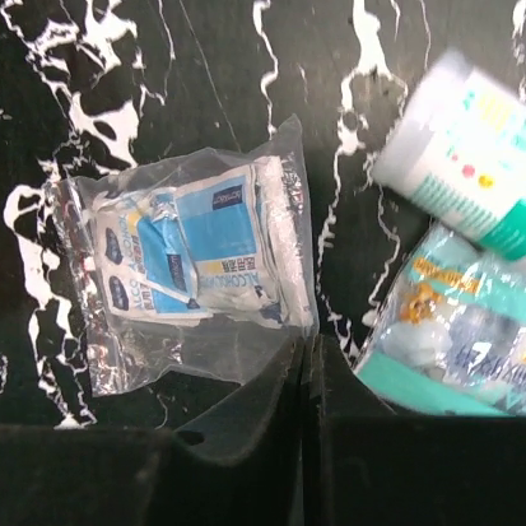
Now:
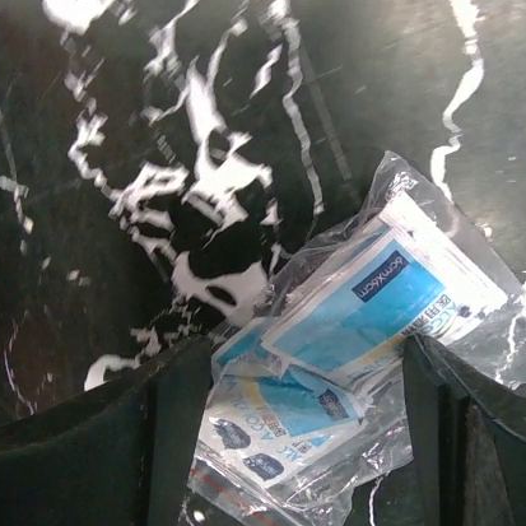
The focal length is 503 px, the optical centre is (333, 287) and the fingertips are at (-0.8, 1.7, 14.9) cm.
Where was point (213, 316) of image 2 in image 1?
[99, 150]
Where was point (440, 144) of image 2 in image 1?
out of view
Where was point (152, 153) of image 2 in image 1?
[55, 11]
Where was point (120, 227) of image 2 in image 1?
[33, 70]
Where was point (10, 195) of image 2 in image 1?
out of view
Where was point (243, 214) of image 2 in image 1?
[119, 60]
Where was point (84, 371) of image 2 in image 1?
[4, 198]
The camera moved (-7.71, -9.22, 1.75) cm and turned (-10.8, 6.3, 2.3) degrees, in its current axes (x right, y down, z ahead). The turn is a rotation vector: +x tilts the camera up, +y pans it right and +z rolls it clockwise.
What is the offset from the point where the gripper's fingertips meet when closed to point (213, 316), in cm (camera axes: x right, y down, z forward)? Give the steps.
Same point in image 1: (99, 150)
Lens distortion: small
Corrected for the turn = (99, 150) rotated by (10.8, -6.3, -2.3) degrees = (-2, 41)
Parallax in y = 41 - 316 = -275 px
Pixels from centre = 41 - 287 = -246 px
Depth = (focal length * move down - pixels from centre * move ahead) / parallax = (503 * (-9.22) - (-246) * 1.75) / (-275) = (-4637.66 - (-430.5)) / (-275) = -4207.16 / (-275) = 15.3 cm
Right of the camera = (x - centre x) * depth / focal length = (213 - 333) * 15.3 / 503 = -3.7 cm
Down from the camera = (y - centre y) * depth / focal length = (316 - 287) * 15.3 / 503 = 0.9 cm
From the fingertips = (right, down, depth) - fingertips = (-3.7, 0.9, 15.3) - (-0.8, 1.7, 14.9) = (-2.9, -0.8, 0.4) cm
Between the fingers? maybe
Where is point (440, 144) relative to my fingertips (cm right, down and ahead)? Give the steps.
Same point in image 1: out of view, so can't triangulate
Depth ~ 13.1 cm
Right of the camera = (x - centre x) * depth / focal length = (440 - 333) * 13.1 / 503 = 2.8 cm
Down from the camera = (y - centre y) * depth / focal length = (144 - 287) * 13.1 / 503 = -3.7 cm
From the fingertips = (right, down, depth) - fingertips = (2.8, -3.7, 13.1) - (-0.8, 1.7, 14.9) = (3.6, -5.4, -1.8) cm
Between the fingers? no
